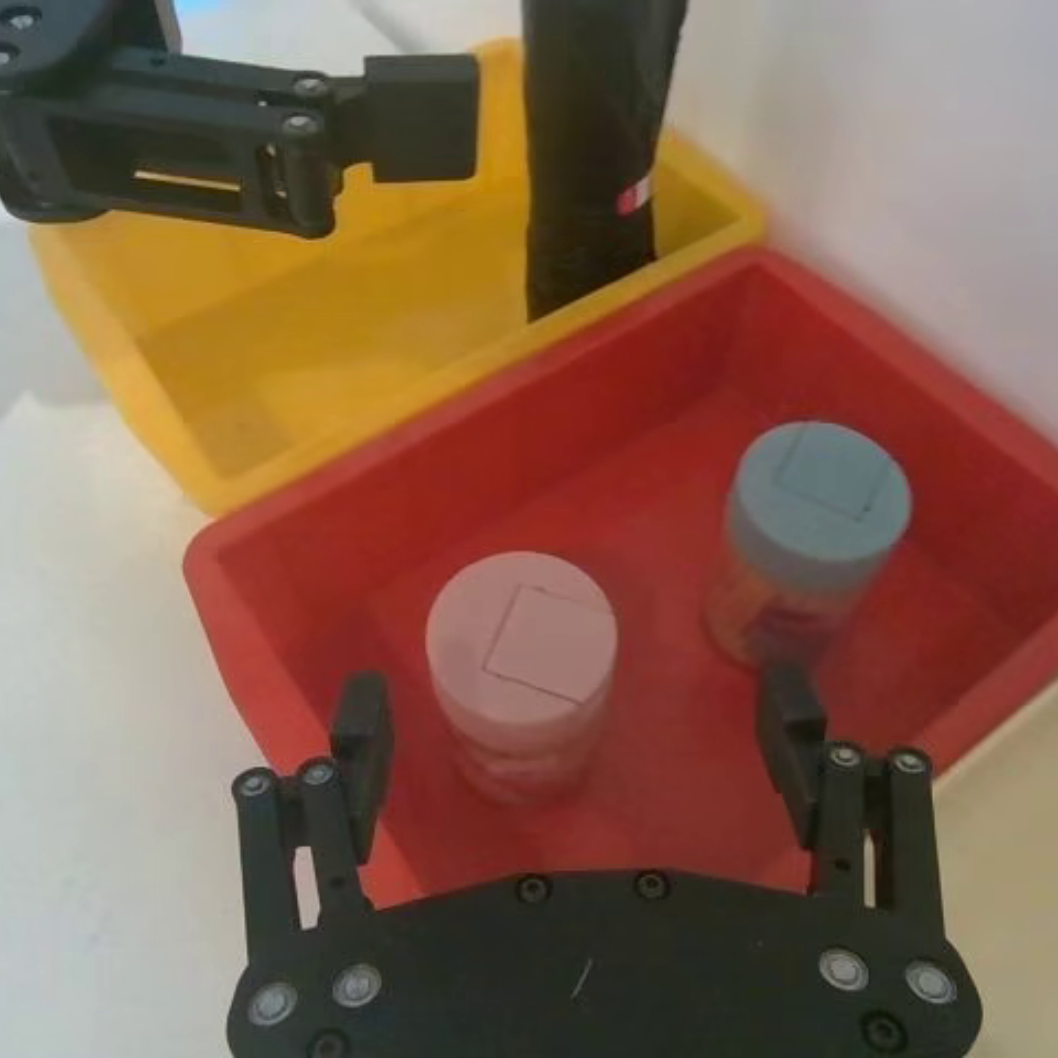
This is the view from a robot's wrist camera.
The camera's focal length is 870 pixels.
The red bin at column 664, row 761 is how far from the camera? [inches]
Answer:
around 11.2 in
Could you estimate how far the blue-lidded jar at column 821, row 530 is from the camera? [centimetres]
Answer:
around 23.6 cm
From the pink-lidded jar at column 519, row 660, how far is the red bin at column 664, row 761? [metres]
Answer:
around 0.092 m
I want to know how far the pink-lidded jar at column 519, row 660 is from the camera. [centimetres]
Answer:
around 21.6 cm
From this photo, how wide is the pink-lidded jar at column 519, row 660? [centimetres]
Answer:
around 4.6 cm
